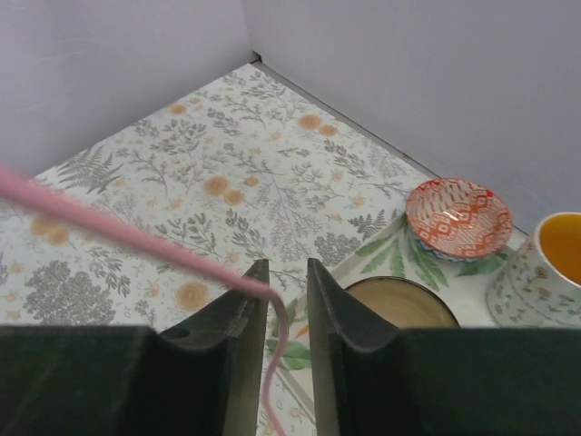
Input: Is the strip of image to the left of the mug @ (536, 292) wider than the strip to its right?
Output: Yes.
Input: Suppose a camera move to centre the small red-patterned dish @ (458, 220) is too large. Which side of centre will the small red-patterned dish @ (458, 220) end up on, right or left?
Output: Left.
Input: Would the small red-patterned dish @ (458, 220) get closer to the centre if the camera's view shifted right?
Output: Yes.
